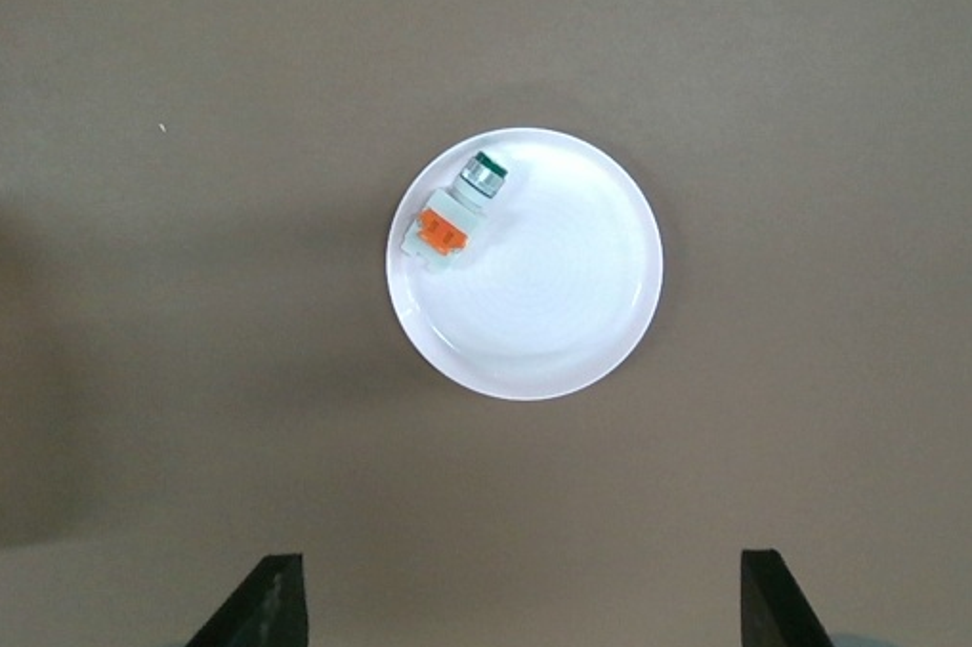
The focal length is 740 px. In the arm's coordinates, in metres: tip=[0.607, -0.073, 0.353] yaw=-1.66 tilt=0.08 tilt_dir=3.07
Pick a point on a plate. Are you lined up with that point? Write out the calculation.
Plate: at (549, 298)
Going straight down, the gripper lands at: (549, 285)
Offset right in the image ≈ -0.001 m
Offset up in the image ≈ -0.009 m
Image right, in the arm's axes = (cos(yaw), sin(yaw)) = (cos(-1.66), sin(-1.66)) = (-0.089, -0.996)
Image up, in the arm's axes = (-sin(yaw), cos(yaw)) = (0.996, -0.089)
Move = offset right × image right + offset up × image up = -0.001 × (-0.089, -0.996) + (-0.009) × (0.996, -0.089) = (-0.009, 0.002) m
New position = tip + move = (0.607, -0.073) + (-0.009, 0.002) = (0.598, -0.071) m
Distance to move = √((-0.009)² + 0.002²) = 0.009 m
Lined up (within 0.02 m)? 0.009 < 0.02, so yes
